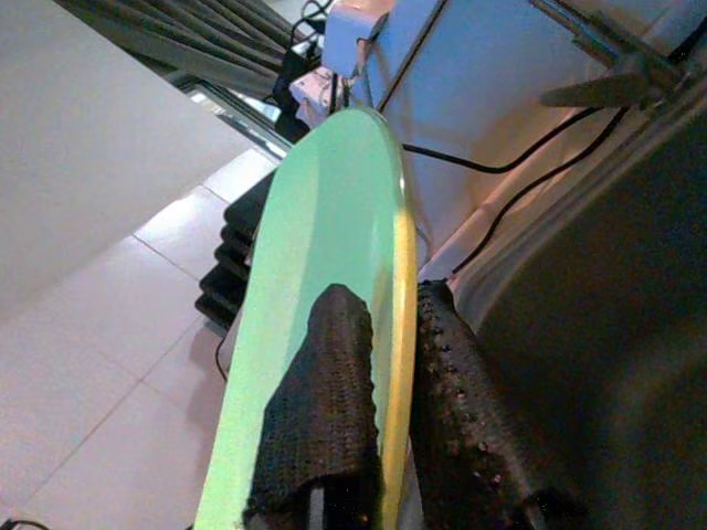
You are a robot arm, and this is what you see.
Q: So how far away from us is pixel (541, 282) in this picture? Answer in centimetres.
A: 41.1 cm
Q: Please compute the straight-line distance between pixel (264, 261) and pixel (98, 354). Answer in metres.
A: 0.847 m
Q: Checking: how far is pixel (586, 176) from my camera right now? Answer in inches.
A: 15.5 in
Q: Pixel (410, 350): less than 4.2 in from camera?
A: yes
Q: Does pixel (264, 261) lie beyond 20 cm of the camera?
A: yes
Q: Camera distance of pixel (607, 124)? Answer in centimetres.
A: 39.8 cm
